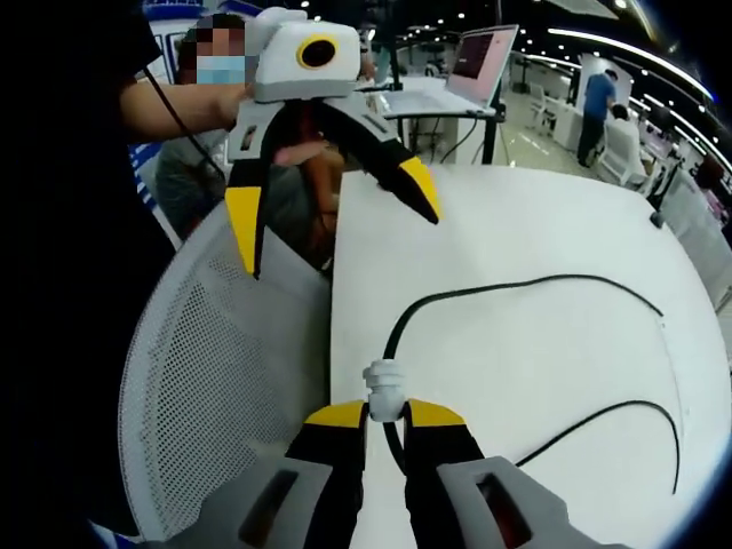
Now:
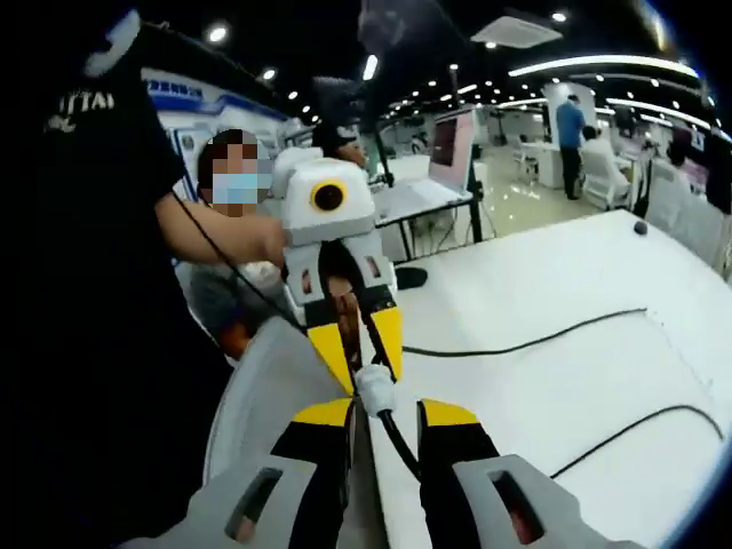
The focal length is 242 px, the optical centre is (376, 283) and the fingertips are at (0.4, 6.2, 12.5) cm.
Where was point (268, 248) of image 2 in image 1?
[224, 105]
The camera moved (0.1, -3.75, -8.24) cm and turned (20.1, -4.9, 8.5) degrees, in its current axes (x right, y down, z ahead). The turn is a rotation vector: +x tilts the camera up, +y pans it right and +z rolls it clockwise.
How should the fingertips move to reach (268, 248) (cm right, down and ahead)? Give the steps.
In image 1: (224, 105)
Lens distortion: too large to triangulate
Depth ≈ 25.1 cm
Right of the camera ≈ -12.2 cm
Down from the camera ≈ -3.9 cm
From the fingertips = (right, down, depth) - fingertips = (-12.2, -3.9, 25.1) - (0.4, 6.2, 12.5) = (-12.6, -10.1, 12.6) cm
Between the fingers? no
